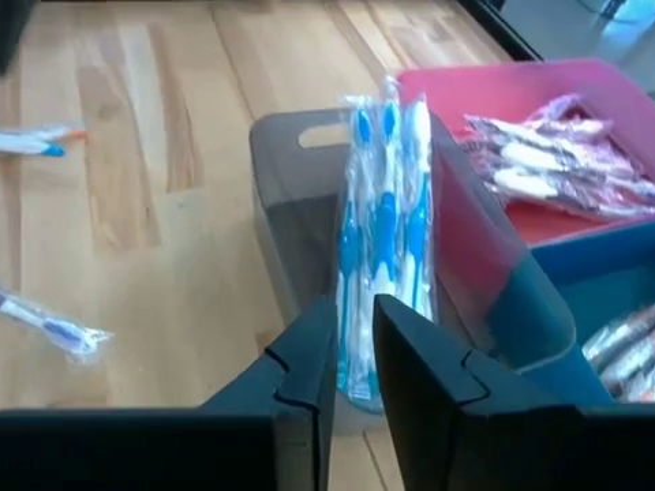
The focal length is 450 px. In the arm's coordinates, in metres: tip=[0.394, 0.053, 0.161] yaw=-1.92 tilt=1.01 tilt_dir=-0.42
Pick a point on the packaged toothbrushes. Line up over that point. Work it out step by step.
Packaged toothbrushes: at (354, 362)
Going straight down, the gripper lands at: (308, 461)
Error right in the picture ~ 0.020 m
Error up in the picture ~ 0.041 m
Picture right, in the arm's axes = (cos(yaw), sin(yaw)) = (cos(-1.92), sin(-1.92)) = (-0.342, -0.940)
Picture up, in the arm's axes = (-sin(yaw), cos(yaw)) = (0.940, -0.342)
Move = error right * picture right + error up * picture up = 0.020 * (-0.342, -0.940) + 0.041 * (0.940, -0.342) = (0.032, -0.033) m
Goal = tip + move = (0.394, 0.053) + (0.032, -0.033) = (0.426, 0.020) m
Length of the move = sqrt(0.032**2 + (-0.033)**2) = 0.046 m
Already lined up (within 0.02 m)? 0.046 >= 0.02, so no
